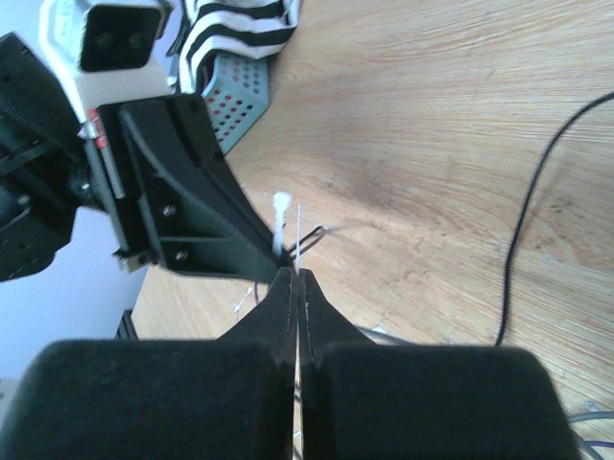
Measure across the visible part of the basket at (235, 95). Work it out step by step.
Actual size ~ 11.2 cm
Opposite edges: (234, 54), (237, 140)
Apparent size = sqrt((237 - 234)**2 + (140 - 54)**2) = 86 px
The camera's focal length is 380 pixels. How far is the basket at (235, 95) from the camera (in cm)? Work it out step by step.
Depth = focal length * actual size / apparent size = 380 * 11.2 / 86 = 49.5 cm
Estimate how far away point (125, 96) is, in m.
0.209
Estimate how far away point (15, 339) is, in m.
0.691
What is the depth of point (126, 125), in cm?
19.4
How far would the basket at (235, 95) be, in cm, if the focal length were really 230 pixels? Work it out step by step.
Depth = focal length * actual size / apparent size = 230 * 11.2 / 86 = 30.0 cm
